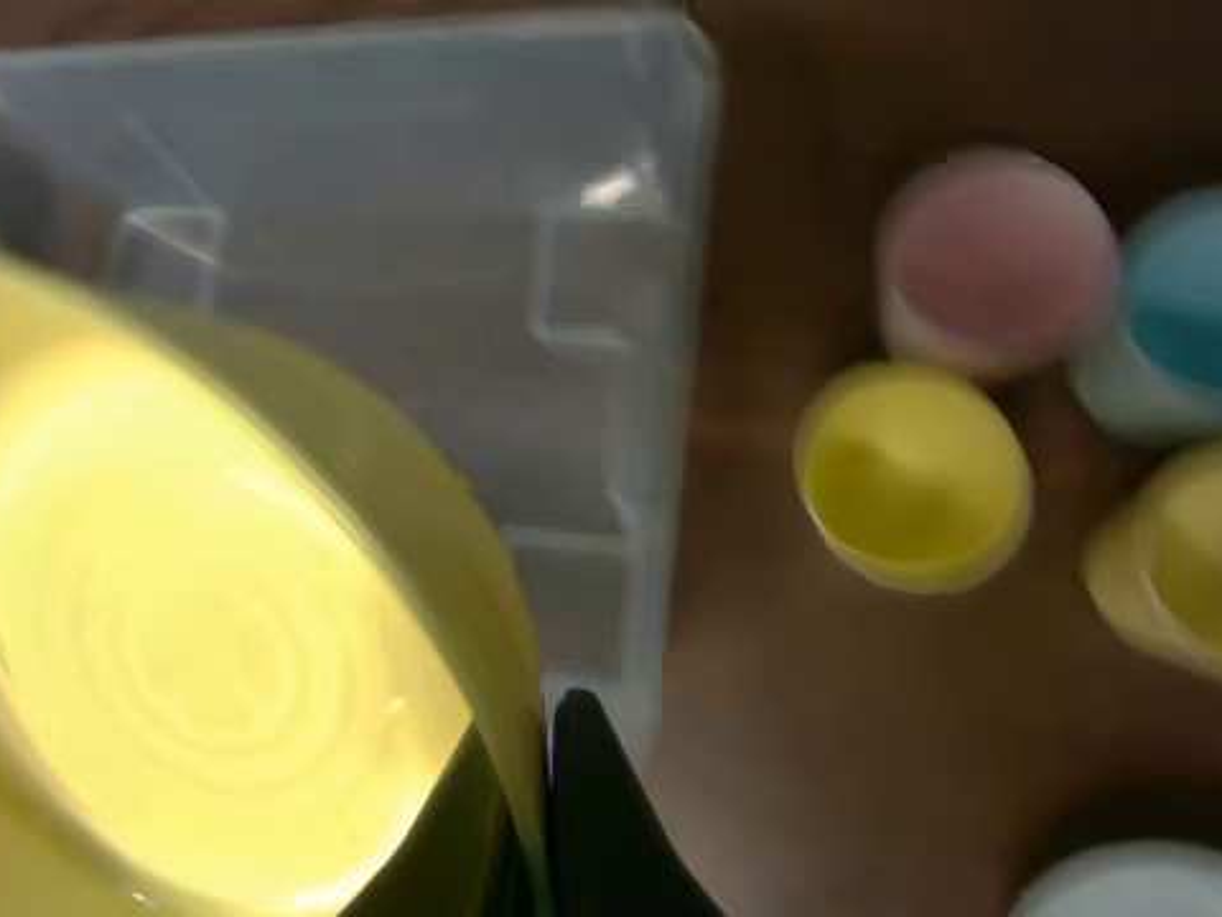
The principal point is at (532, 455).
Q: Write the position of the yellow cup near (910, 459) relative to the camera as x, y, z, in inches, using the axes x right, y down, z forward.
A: (5.9, 0.1, 12.8)
